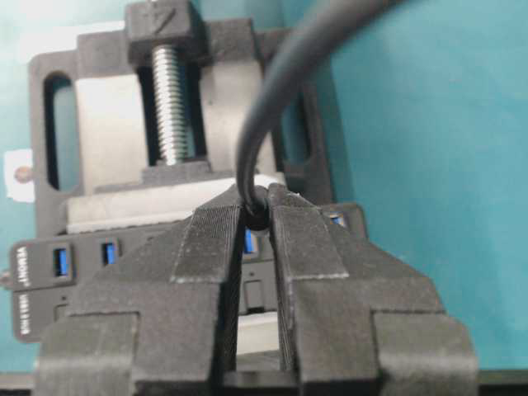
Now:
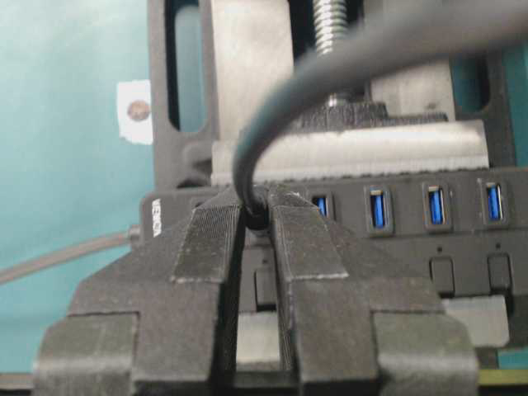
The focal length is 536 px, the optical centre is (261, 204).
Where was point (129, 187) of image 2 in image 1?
[16, 239]
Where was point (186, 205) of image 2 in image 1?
[46, 249]
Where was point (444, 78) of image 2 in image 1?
[265, 139]
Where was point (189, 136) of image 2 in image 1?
[65, 194]
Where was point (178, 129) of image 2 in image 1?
[57, 188]
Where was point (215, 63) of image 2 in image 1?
[81, 134]
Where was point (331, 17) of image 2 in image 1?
[168, 96]
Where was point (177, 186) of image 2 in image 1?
[55, 236]
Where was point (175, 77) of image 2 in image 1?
[55, 146]
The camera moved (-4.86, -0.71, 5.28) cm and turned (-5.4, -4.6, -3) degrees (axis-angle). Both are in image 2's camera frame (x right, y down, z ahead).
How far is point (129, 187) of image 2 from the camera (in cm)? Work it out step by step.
In image 1: (16, 239)
Lens distortion: small
Without the rotation = (16, 239) rotated by (5.4, 4.6, 3) degrees = (66, 177)
Shift in x = 66 - 129 = -63 px
Pixels from centre = 66 - 261 = -195 px
Depth = (focal length * move right - pixels from centre * move ahead) / shift = (536 * (-4.86) - (-195) * 5.28) / (-63) = (-2604.96 - (-1029.6)) / (-63) = -1575.36 / (-63) = 25.0 cm
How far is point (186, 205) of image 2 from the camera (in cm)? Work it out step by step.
In image 1: (46, 249)
Lens distortion: small
Without the rotation = (46, 249) rotated by (5.4, 4.6, 3) degrees = (94, 188)
Shift in x = 94 - 186 = -92 px
Pixels from centre = 94 - 261 = -167 px
Depth = (focal length * move right - pixels from centre * move ahead) / shift = (536 * (-4.86) - (-167) * 5.28) / (-92) = (-2604.96 - (-881.76)) / (-92) = -1723.2 / (-92) = 18.7 cm
